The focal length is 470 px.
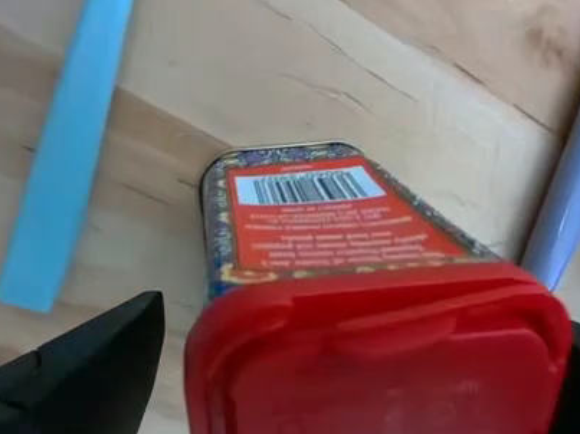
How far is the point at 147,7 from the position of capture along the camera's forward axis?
10.9 centimetres

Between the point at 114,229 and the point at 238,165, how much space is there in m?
0.044

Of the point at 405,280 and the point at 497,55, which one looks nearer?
the point at 405,280

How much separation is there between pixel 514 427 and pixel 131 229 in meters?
0.102

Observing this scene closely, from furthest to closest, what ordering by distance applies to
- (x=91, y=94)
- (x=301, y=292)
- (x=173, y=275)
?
(x=173, y=275)
(x=91, y=94)
(x=301, y=292)

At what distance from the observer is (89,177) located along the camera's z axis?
0.377 ft

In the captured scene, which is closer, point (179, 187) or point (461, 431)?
point (461, 431)

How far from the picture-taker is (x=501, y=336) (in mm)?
56

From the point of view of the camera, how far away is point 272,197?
8.6cm

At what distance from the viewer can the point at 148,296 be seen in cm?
10.0

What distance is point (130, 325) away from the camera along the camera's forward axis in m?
0.085

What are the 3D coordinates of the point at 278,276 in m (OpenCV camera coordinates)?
(-0.002, 0.008, 0.060)

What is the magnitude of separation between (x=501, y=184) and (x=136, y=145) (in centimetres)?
10.3

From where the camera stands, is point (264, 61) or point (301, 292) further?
point (264, 61)

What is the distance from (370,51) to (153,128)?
0.059 metres

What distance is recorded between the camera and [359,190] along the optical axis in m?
0.088

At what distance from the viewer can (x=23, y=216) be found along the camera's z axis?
11.4 cm

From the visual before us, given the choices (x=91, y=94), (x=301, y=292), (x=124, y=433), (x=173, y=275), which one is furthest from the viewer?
(x=173, y=275)

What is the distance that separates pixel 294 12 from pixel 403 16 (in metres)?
0.027

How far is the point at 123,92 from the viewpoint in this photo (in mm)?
115

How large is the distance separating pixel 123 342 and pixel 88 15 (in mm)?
72

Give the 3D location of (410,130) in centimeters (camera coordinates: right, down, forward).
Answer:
(3.3, -2.3, 12.8)

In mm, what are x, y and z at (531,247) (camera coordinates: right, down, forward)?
(73, 9, 143)
